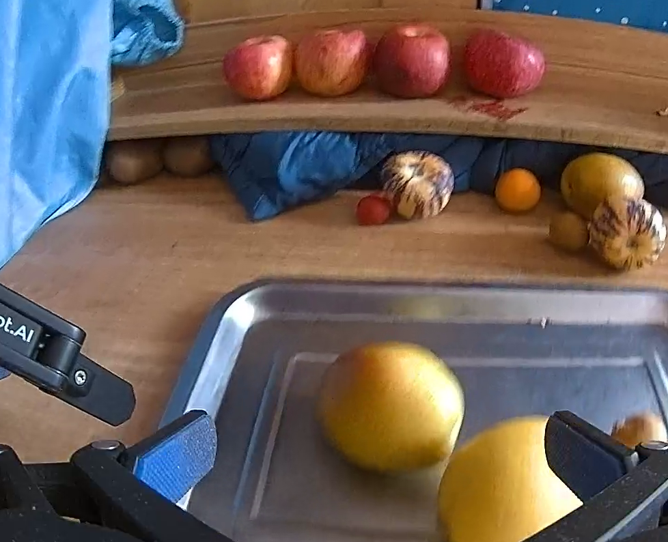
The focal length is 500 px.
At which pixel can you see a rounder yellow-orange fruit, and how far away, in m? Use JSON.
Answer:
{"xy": [392, 406], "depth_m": 0.193}

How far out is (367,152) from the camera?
40.6cm

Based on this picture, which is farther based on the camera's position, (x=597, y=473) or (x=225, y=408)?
(x=225, y=408)

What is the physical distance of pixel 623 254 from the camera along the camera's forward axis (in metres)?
0.297

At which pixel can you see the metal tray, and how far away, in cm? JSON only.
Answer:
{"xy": [231, 331], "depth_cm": 29.3}

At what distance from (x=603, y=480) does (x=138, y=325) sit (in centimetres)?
29.0

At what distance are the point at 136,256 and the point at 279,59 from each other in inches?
7.98

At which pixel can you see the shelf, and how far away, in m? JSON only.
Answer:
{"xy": [614, 115], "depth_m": 0.371}

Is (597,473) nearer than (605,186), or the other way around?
(597,473)

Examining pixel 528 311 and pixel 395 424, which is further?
pixel 528 311

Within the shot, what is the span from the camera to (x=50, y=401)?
0.266m

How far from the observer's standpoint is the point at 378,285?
0.303 meters

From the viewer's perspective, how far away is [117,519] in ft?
0.226

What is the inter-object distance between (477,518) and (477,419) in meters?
0.083

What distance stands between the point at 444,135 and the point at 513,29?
0.134 meters

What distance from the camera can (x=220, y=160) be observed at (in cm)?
45.0

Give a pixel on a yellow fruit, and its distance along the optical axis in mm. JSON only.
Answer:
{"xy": [501, 488], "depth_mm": 156}

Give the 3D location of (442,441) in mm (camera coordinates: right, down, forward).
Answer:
(42, 67, 189)

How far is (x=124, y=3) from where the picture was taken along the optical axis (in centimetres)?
41.6

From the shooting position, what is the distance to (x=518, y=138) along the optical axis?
385mm

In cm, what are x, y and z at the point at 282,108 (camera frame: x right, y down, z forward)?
(-4.5, -13.8, 41.8)
